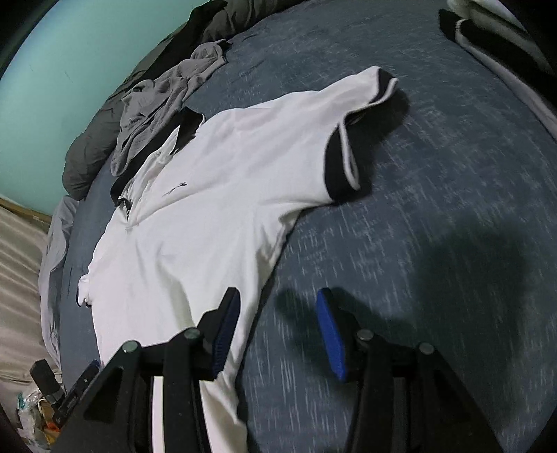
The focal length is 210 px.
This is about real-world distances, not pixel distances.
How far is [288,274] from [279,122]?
0.474 ft

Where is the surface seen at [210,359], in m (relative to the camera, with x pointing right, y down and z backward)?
(-0.025, 0.045, -0.068)

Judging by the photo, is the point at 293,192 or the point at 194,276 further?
the point at 194,276

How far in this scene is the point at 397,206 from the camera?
0.118 meters

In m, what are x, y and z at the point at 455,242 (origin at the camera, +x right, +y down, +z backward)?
(0.100, 0.002, -0.091)

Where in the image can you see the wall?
(70, 70)

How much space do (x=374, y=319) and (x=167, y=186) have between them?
0.932ft

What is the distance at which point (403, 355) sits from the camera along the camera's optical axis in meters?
0.065

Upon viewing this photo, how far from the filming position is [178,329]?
0.569 ft

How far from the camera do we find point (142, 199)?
29.1 centimetres

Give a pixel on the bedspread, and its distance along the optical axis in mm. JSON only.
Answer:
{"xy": [434, 208], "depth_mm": 103}

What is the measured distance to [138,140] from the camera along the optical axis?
440mm

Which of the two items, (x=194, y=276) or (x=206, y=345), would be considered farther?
(x=194, y=276)

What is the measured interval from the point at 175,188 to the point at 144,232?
0.266 feet

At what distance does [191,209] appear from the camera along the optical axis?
21.6 cm

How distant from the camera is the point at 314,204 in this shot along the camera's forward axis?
14.8 cm

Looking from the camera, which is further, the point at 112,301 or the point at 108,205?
the point at 108,205

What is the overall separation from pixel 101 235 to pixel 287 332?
21.40 inches

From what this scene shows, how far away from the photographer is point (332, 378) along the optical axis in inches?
4.09
